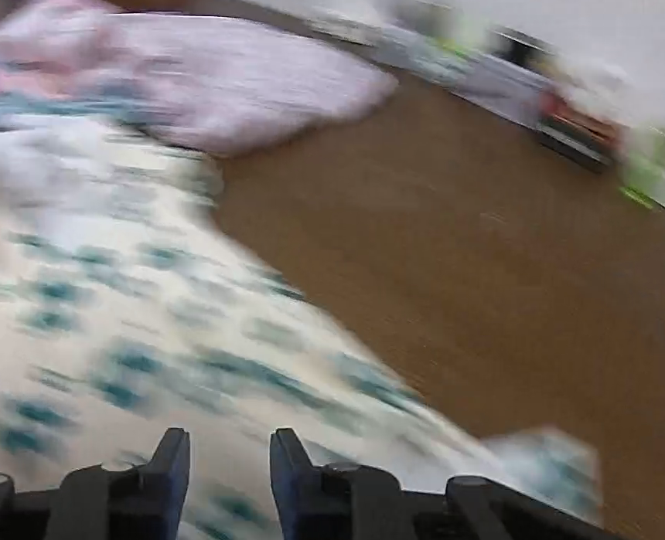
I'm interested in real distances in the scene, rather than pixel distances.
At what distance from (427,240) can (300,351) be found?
165mm

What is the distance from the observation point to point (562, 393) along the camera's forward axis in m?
0.303

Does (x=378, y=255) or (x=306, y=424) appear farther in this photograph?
(x=378, y=255)

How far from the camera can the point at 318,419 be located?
23.0 centimetres

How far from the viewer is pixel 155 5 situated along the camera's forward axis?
2.513 ft

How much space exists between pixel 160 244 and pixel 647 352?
0.320 metres

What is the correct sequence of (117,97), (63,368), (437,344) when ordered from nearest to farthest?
(63,368) → (437,344) → (117,97)

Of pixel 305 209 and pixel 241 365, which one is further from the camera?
pixel 305 209

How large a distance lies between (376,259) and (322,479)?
26.8 cm

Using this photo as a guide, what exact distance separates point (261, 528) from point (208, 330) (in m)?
0.098

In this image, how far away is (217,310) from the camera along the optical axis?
0.263 metres

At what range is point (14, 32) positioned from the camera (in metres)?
0.452

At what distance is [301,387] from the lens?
0.242 metres

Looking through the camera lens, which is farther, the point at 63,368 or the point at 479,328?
the point at 479,328

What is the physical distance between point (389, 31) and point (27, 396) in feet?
2.179

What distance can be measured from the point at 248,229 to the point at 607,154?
432 millimetres

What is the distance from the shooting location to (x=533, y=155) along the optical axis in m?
0.571

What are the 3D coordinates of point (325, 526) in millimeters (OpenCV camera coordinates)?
(0, 42, 89)

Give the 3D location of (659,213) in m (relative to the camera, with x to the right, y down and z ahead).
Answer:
(0.357, -0.063, 0.552)

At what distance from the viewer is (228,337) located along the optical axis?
255 mm

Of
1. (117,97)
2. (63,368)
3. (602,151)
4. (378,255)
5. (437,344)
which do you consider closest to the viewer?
(63,368)

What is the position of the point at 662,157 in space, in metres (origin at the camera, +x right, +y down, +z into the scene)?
(0.358, -0.121, 0.541)

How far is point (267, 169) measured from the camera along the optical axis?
41.7cm
